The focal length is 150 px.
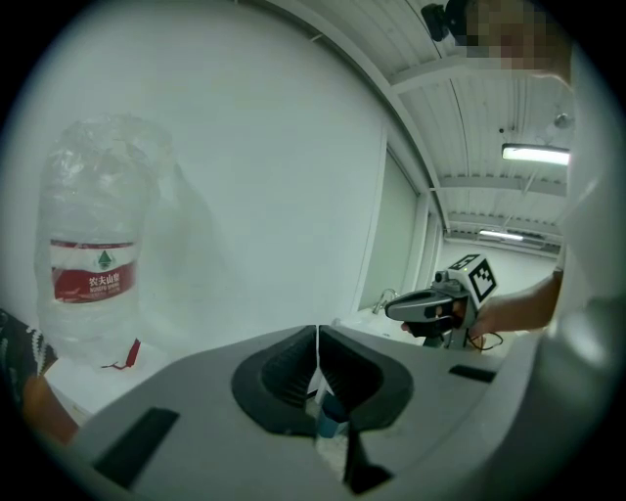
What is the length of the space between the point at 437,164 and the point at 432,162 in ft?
0.352

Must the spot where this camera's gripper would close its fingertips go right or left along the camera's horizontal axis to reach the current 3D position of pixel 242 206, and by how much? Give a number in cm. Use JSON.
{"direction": "left", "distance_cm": 29.5}

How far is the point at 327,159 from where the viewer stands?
75.1 centimetres

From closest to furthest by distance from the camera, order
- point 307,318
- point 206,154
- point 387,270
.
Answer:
point 206,154 → point 307,318 → point 387,270

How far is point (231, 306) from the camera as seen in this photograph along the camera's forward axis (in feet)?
1.766

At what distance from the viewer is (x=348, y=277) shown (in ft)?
3.297

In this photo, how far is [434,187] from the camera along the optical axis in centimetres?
211.8

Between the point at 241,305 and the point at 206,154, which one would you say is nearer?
the point at 206,154

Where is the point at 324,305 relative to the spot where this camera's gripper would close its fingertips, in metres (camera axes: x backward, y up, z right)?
(-0.769, -0.285, 0.040)

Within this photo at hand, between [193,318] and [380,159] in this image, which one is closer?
[193,318]

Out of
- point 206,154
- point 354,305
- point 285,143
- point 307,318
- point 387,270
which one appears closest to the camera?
point 206,154

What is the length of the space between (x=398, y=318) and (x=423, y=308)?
0.142ft

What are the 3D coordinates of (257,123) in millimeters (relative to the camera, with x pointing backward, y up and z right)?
(-490, 545, -251)

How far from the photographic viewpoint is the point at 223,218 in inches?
19.16

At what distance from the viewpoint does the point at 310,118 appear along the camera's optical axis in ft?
2.098

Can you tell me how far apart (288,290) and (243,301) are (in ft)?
0.717

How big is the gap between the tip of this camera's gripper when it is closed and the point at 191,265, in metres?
0.555

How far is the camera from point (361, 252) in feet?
3.523

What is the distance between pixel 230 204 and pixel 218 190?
0.219 feet

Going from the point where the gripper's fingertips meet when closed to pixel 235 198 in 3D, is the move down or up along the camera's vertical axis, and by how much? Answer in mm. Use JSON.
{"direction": "up", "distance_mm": 254}

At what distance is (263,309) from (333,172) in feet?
2.676

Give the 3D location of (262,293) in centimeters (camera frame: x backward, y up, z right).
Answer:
(-62.0, -18.7, -23.9)

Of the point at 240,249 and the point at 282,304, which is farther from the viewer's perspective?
the point at 282,304

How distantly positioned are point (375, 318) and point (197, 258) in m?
1.328

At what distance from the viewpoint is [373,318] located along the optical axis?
46.26 inches

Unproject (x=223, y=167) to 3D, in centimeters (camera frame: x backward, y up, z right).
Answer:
(-45.4, 31.1, -34.6)

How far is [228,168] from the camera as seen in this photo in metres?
0.465
